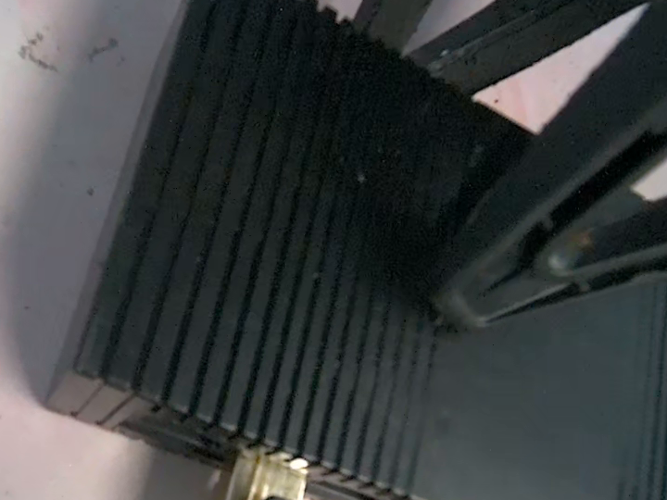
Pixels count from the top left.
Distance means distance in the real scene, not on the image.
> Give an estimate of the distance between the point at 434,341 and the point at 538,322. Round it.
1 inch
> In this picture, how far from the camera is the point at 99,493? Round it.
4 inches
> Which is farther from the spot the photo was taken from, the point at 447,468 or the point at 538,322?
The point at 538,322
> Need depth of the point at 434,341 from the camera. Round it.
4 inches
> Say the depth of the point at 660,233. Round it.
4 inches
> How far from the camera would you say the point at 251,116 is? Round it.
4 inches
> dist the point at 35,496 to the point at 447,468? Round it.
3 inches
